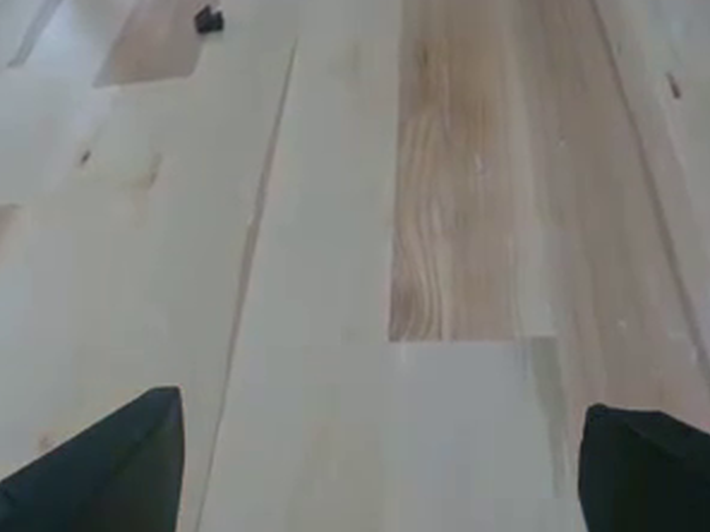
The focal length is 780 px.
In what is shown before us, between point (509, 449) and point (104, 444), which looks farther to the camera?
point (509, 449)

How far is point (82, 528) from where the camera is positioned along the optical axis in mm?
68

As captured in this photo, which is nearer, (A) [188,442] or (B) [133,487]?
(B) [133,487]

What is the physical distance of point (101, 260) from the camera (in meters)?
0.26

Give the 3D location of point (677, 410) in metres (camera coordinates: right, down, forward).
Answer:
(0.076, 0.035, 0.190)

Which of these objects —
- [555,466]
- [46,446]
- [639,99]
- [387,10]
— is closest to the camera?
[555,466]

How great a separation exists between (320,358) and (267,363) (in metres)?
0.01

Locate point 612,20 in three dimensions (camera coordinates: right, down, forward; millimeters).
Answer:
(99, -95, 309)

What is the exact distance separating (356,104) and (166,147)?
0.242 feet

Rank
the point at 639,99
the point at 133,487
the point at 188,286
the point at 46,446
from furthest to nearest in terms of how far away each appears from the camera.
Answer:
the point at 639,99
the point at 188,286
the point at 46,446
the point at 133,487

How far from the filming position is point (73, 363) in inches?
8.90

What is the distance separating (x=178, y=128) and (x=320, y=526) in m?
0.18

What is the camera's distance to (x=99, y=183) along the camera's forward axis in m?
0.29

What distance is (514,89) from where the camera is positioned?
0.29 metres

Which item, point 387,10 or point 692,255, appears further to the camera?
point 387,10

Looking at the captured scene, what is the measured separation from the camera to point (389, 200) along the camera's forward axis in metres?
0.26

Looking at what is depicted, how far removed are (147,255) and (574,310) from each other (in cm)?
13.5

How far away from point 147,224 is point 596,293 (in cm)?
14.7

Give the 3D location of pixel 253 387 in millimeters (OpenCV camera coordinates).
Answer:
(-28, 33, 211)

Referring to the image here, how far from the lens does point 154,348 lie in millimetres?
225

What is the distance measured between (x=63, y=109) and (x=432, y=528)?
9.47 inches

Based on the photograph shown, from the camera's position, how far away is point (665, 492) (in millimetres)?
84

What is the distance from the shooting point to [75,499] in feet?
0.23
